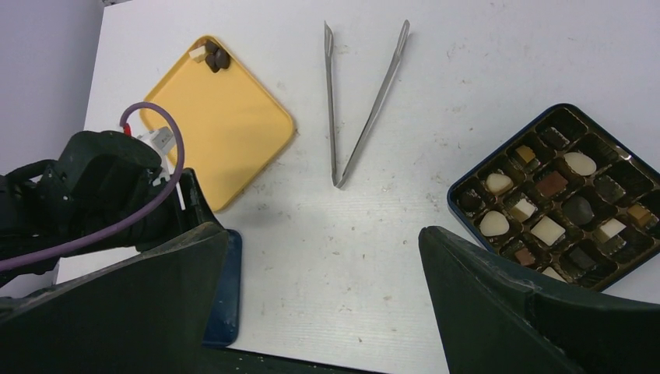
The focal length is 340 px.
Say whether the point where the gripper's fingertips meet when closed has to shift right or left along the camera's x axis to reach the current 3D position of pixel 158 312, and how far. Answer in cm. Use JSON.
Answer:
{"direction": "left", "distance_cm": 4.3}

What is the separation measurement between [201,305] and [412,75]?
0.484 meters

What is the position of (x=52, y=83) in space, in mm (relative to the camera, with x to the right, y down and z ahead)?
(-599, -224, 726)

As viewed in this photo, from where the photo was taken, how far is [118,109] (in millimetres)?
715

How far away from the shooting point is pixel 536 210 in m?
0.406

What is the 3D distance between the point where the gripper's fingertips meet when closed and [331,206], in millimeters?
374

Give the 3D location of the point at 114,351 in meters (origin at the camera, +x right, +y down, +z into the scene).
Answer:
(-0.046, 0.036, 0.072)

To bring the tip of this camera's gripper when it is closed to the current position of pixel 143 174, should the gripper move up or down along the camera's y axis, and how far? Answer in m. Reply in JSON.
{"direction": "up", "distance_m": 0.029}

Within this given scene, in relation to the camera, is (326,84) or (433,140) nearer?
(433,140)

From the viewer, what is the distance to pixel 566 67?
45.1 centimetres

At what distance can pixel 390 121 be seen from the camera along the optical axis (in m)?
0.517

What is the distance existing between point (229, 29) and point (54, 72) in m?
0.420

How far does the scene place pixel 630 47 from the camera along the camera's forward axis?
43.1 cm

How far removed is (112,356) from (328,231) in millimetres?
449

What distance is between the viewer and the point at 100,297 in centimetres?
6.9

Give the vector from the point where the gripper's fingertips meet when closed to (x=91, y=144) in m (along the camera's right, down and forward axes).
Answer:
(-0.194, -0.053, 0.129)

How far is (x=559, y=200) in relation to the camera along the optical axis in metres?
0.386

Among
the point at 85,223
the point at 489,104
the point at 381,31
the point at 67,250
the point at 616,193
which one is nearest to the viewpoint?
the point at 67,250

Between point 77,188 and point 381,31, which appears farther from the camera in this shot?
point 381,31

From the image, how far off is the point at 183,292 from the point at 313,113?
482 mm

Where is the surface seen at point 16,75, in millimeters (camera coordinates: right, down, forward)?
(-621, -222, 667)

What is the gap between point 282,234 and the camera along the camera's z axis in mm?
541

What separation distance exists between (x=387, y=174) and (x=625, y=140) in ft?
0.978

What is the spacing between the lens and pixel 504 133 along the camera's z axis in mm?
461

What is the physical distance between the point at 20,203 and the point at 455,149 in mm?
484

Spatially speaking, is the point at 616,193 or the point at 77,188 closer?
the point at 77,188

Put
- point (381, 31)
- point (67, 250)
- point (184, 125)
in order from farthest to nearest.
1. point (184, 125)
2. point (381, 31)
3. point (67, 250)
